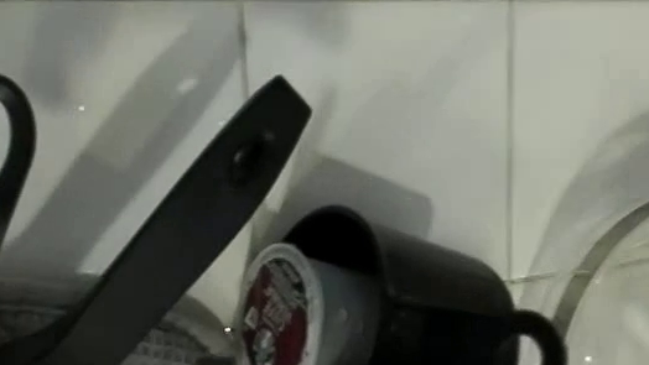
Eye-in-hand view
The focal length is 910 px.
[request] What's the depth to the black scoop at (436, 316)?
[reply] 25.5 cm
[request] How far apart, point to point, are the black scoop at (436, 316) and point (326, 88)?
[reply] 10.0 cm
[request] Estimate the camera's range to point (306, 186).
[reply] 32.0 cm
